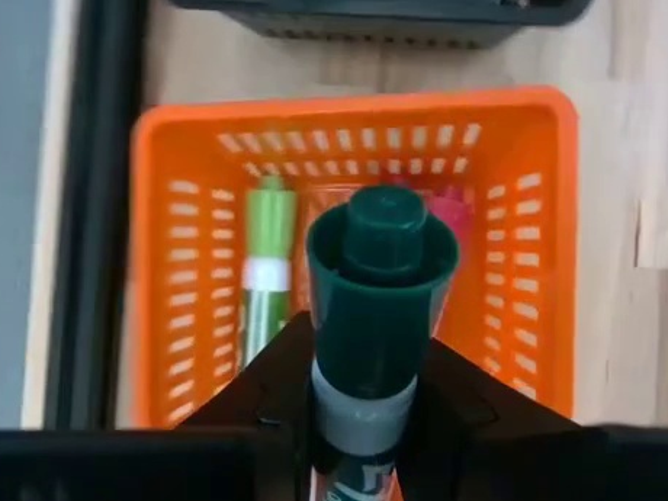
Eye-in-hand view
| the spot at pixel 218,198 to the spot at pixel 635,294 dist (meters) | 0.145 |
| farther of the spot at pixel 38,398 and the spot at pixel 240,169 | spot at pixel 38,398 |
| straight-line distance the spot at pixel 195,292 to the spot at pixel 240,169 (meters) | 0.044 |
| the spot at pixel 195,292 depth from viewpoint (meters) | 0.151 |
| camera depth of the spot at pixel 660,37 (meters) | 0.162 |
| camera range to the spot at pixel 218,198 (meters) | 0.161 |
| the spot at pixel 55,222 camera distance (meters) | 0.179 |
